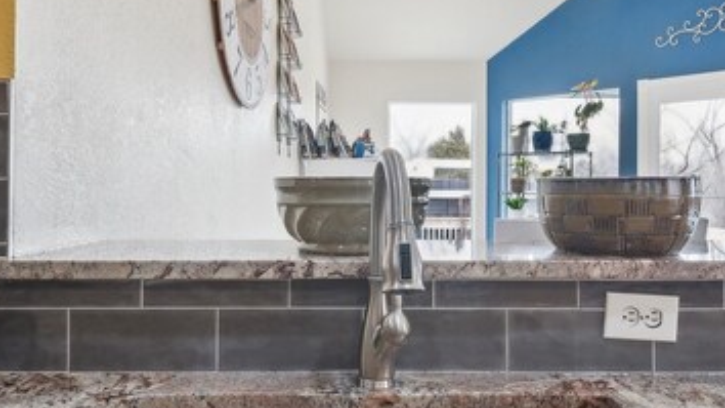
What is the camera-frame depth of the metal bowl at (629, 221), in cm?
101.6
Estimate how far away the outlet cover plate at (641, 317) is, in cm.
98.4
